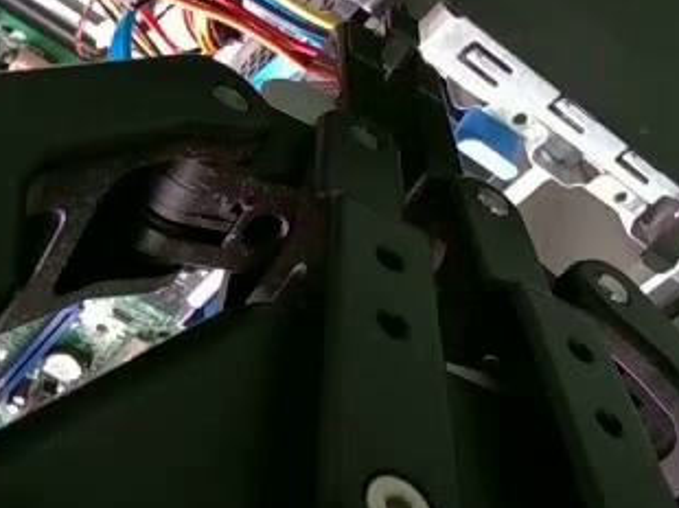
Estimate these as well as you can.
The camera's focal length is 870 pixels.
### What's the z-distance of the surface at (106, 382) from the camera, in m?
0.075 m

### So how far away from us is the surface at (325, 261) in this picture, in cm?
9.1 cm

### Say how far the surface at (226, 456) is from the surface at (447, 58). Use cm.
12.1 cm

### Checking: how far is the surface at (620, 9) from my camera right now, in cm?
16.5 cm

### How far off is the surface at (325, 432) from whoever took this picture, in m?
0.070 m

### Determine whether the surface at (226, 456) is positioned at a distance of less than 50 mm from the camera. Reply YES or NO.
NO

